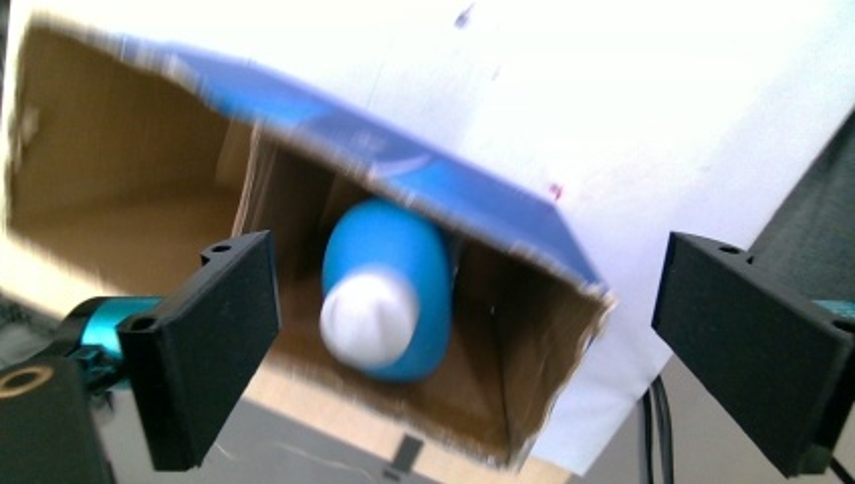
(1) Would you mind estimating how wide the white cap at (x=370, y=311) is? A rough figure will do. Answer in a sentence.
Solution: The physical width of the white cap at (x=370, y=311) comes out to 3 cm.
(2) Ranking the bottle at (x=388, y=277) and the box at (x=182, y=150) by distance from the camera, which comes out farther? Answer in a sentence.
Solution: As for the bottle at (x=388, y=277) and the box at (x=182, y=150), the farther away is the box.
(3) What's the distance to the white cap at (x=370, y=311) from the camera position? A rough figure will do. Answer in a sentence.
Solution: Measured from the camera, the white cap at (x=370, y=311) is 14 cm away.
